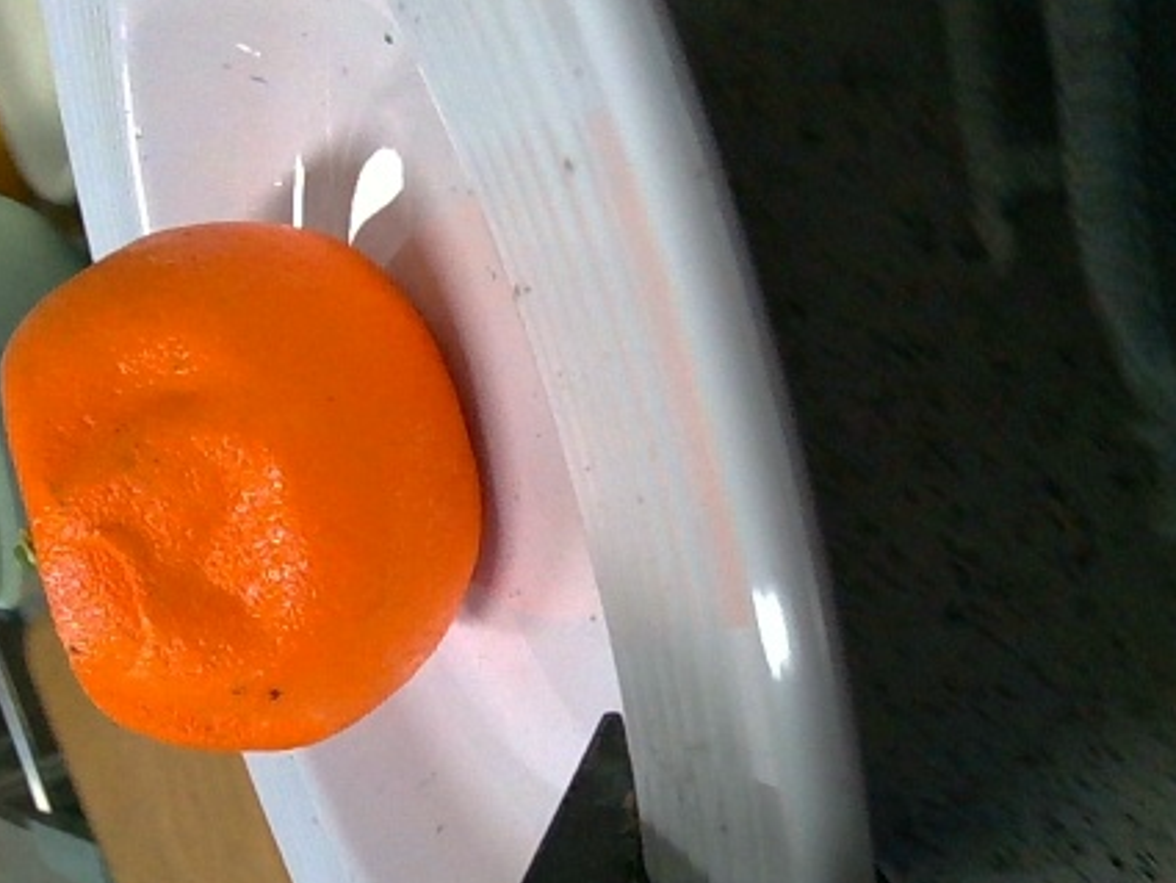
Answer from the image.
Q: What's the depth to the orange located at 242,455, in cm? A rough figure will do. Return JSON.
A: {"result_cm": 13}
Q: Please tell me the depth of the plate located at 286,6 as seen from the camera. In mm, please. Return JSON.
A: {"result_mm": 158}
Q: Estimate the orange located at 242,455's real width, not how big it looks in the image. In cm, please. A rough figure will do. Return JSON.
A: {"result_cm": 6}
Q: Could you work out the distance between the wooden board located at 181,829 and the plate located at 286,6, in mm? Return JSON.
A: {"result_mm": 360}
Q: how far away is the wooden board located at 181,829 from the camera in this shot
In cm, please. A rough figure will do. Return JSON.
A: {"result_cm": 43}
